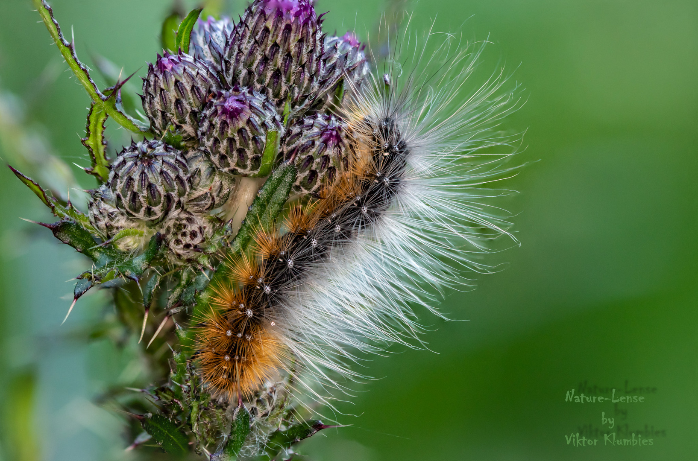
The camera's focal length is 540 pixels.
What's the 3D distance the purple thistle floret at 177,93 to the green leaf at 249,229 in m? Tell me briefly. Answer: Around 0.024 metres, point to point.
the purple thistle floret at 177,93 further than 0.16 metres from cam Answer: no
Which is nearer to the camera, would you say: pixel 189,183 or pixel 17,133? Tell me briefly. Answer: Pixel 189,183 is closest.
Depth reading at the green leaf at 249,229 in m? Tell me briefly. Answer: Roughly 0.082 metres from the viewpoint.
Depth to pixel 312,211, please. In m, please. Tell me briefly. Answer: I'd say 0.093 metres.
depth of pixel 161,340
In m, please. Tell me briefly. Answer: Somewhere near 0.092 metres.
Determine the distance from pixel 189,183 to pixel 17,133. In m, please. Tell me briefly. Answer: 0.061 metres
